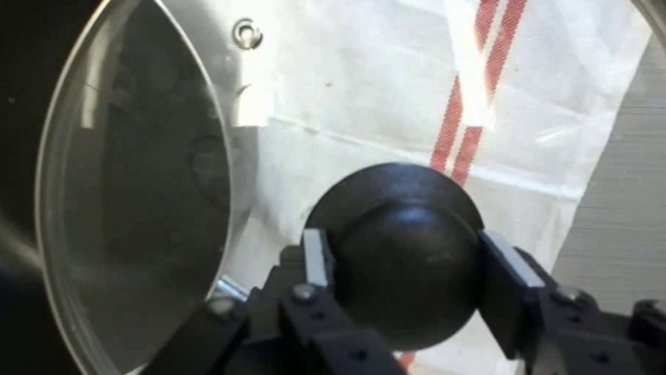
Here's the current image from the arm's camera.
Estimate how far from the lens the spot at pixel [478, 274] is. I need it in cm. 15.9 cm
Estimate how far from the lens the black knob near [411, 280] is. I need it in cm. 15.5 cm
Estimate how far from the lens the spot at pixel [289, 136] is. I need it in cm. 34.8 cm
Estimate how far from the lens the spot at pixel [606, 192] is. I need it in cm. 34.7 cm
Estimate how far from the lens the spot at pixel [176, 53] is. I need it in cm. 19.7 cm
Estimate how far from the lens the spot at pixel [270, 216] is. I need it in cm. 36.5 cm
